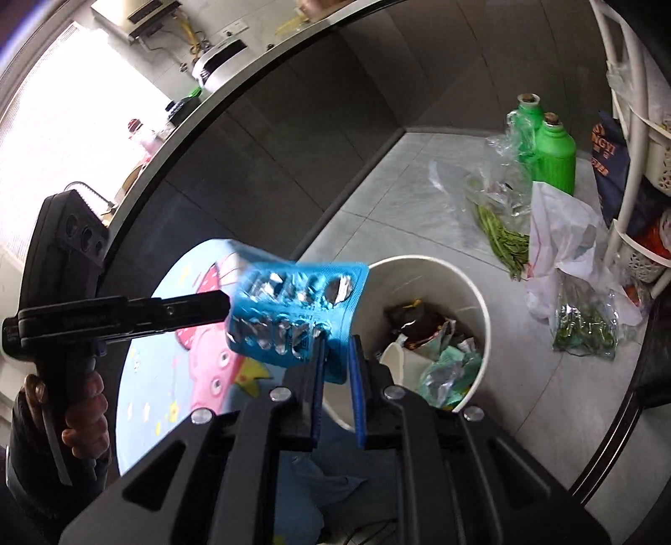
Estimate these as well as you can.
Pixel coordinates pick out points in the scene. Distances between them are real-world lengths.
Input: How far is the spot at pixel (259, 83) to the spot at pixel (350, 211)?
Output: 71.9 cm
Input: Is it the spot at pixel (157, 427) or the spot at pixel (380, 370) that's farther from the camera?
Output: the spot at pixel (157, 427)
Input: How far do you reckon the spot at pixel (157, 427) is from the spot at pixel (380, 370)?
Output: 35.6 cm
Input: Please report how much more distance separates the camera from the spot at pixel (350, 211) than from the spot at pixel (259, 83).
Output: 42.1 cm
